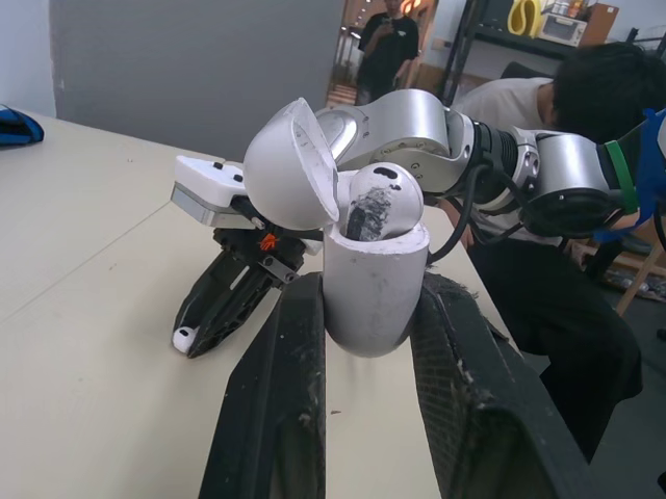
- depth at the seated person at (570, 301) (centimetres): 97
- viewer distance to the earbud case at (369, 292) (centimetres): 8
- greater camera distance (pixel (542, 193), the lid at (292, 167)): pixel (542, 193)
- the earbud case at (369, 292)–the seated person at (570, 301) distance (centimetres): 106
